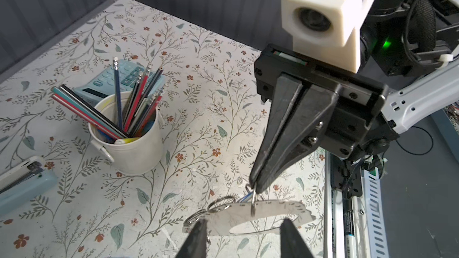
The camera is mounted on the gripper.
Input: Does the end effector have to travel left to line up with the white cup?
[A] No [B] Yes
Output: B
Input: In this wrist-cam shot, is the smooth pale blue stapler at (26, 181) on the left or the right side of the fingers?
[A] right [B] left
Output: B
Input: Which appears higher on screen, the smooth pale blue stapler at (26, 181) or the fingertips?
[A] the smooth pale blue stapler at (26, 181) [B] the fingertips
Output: A
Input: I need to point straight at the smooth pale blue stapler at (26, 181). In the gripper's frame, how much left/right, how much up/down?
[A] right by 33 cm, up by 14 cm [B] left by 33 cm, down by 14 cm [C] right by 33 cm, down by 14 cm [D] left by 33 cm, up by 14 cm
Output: B
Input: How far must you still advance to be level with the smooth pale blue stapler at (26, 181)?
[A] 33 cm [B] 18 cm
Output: B
